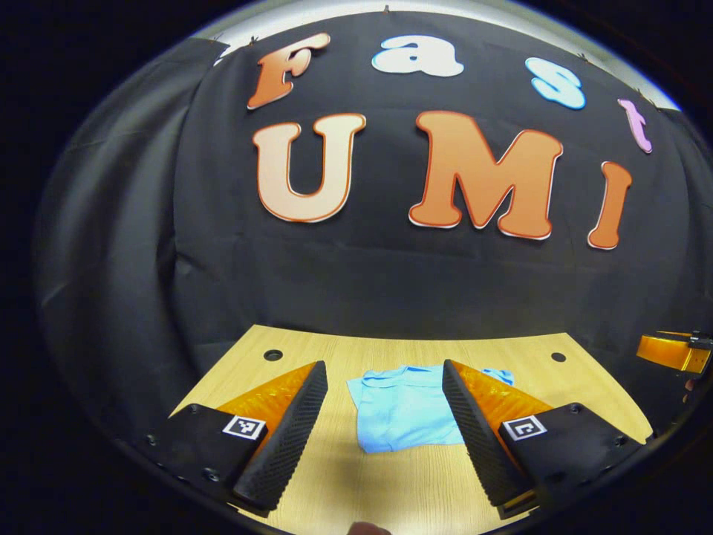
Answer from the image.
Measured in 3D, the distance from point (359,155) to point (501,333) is 27.2 inches.
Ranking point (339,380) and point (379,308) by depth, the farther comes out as point (379,308).
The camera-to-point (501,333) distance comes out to 23.5 inches.
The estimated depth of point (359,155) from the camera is 20.1 inches.
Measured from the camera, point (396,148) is 19.2 inches away.
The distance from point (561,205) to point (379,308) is 23.1 inches.
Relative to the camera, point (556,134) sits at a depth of 12.9 inches.
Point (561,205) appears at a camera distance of 15.6 inches.
